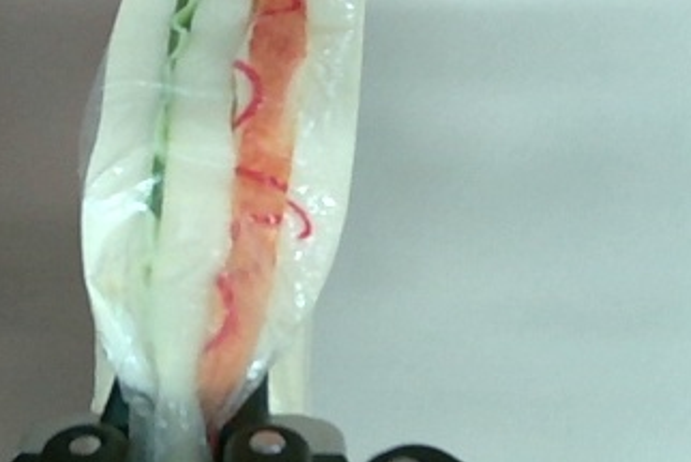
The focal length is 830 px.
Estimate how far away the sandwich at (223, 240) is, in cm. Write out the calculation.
True size ≈ 4.3 cm
Opposite edges: (82, 227), (336, 252)
Size in the image = √((336 - 82)² + (252 - 227)²) = 255 px
Distance = focal length · true size / size in the image = 830 · 4.3 / 255 = 14.0 cm
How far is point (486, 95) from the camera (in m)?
0.302
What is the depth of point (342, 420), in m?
0.340
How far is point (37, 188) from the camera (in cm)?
31.4
